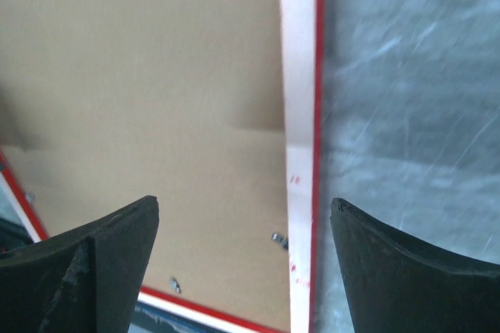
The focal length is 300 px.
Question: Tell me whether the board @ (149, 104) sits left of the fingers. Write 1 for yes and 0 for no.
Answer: 1

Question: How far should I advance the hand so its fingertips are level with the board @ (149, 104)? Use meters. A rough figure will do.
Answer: 0.09 meters.

